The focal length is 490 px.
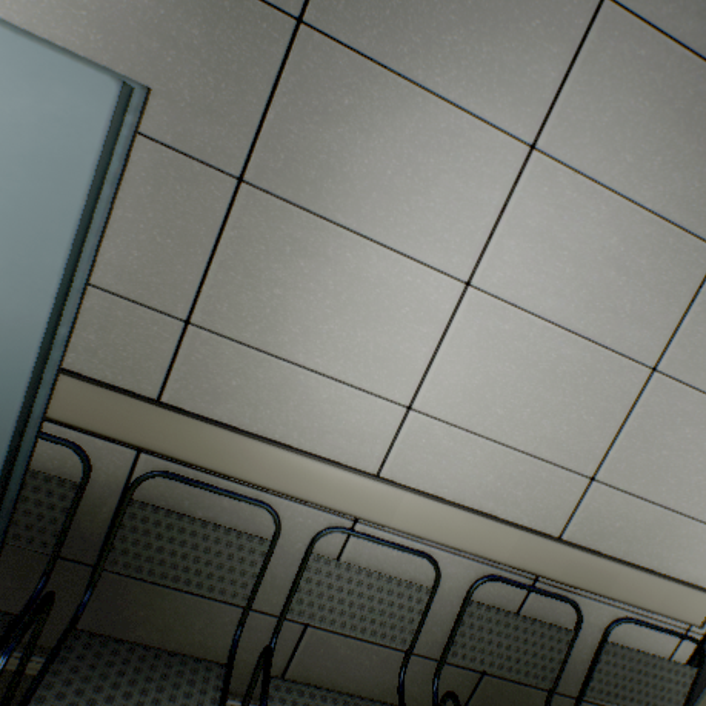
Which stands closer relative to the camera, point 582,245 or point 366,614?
point 582,245

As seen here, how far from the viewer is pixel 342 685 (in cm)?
206

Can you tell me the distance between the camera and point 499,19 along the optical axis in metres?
1.48

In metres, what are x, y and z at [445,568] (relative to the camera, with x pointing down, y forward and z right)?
(0.86, 1.96, 0.37)

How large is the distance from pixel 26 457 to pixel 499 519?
5.30 feet

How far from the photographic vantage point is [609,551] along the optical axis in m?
2.00

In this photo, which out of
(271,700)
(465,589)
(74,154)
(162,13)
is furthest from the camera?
(465,589)

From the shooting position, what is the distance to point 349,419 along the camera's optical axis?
5.80ft

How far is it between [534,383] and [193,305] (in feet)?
4.04

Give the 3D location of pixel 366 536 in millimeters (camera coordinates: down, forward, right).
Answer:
(680, 1832, 55)

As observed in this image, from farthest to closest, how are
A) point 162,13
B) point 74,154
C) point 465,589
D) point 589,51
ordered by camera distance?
point 465,589 > point 589,51 > point 162,13 > point 74,154

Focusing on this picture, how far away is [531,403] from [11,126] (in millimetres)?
1786

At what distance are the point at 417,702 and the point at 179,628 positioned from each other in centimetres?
106

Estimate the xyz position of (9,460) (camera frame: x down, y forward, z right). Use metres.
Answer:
(0.32, 1.51, -1.01)

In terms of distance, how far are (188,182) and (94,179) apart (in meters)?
0.29

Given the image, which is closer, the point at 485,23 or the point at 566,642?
the point at 485,23

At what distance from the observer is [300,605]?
1.82 meters

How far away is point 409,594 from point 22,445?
4.65ft

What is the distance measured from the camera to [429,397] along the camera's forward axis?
5.81ft

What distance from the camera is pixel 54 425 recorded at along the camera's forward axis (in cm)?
170

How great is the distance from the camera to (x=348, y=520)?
187 cm

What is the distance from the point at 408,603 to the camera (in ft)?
6.18

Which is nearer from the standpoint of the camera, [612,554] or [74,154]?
[74,154]
